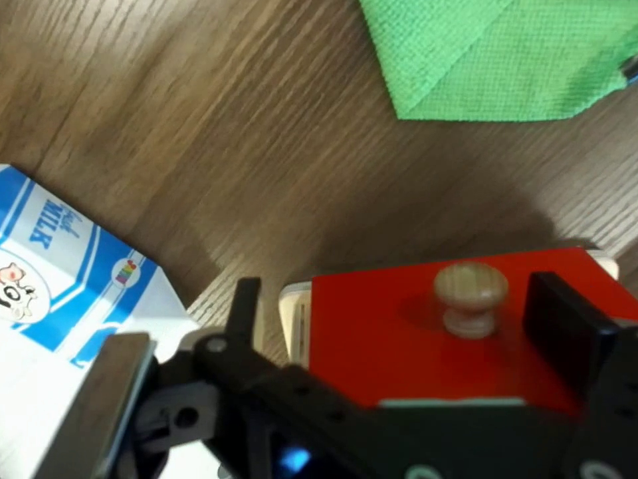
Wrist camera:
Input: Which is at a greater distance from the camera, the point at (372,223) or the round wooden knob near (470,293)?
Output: the point at (372,223)
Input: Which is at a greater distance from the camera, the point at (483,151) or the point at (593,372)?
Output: the point at (483,151)
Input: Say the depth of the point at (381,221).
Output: 21.7 centimetres
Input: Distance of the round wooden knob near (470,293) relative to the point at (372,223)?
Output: 7.2 centimetres
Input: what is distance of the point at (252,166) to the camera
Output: 20.7 centimetres
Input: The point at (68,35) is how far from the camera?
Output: 18.6 centimetres
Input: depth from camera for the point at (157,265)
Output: 22.9 centimetres
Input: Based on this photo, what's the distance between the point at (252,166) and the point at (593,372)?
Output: 14.3 centimetres
